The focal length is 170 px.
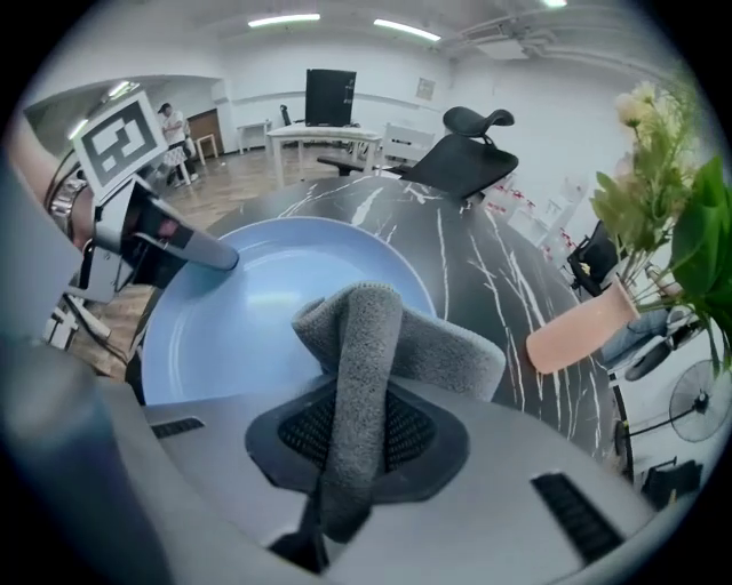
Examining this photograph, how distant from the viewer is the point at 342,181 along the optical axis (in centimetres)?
37.2

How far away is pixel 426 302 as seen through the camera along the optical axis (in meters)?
0.145

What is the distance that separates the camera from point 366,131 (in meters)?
1.060

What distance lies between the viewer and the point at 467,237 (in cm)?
29.4

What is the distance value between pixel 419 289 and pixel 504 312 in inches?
5.84

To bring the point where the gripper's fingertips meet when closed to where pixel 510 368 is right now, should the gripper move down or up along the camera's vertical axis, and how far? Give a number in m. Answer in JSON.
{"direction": "down", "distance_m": 0.034}

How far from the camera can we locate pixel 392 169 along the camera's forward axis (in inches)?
53.87

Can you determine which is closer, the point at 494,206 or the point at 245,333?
the point at 245,333

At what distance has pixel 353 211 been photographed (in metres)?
0.284

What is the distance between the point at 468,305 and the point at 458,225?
8.03 inches

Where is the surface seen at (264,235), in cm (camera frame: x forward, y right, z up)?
(18.5, -12.1, 6.5)

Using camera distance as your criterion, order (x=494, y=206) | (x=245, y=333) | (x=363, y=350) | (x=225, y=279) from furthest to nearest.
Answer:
(x=494, y=206), (x=225, y=279), (x=245, y=333), (x=363, y=350)

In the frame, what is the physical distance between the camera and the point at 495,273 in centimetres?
24.1

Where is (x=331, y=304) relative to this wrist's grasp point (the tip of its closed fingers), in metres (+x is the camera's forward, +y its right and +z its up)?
(0.003, -0.015, 0.044)

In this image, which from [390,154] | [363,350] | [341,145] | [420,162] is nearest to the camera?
[363,350]

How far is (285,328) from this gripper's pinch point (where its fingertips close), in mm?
78

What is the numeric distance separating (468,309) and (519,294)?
0.419 ft

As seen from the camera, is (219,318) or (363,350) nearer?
(363,350)

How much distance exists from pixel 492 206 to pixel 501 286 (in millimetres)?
2872

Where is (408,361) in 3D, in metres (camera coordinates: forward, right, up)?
(0.103, 0.027, -0.045)

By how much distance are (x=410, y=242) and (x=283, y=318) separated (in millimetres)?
201

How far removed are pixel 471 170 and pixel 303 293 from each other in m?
0.695

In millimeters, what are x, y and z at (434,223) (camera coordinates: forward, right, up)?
(302, 129, 127)

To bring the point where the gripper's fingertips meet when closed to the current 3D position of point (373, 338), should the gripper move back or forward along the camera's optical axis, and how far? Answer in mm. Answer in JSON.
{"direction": "back", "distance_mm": 20}

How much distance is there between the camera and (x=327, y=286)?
17.8 cm

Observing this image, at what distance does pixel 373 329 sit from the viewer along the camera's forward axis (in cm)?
8.9

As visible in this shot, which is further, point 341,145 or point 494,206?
point 341,145
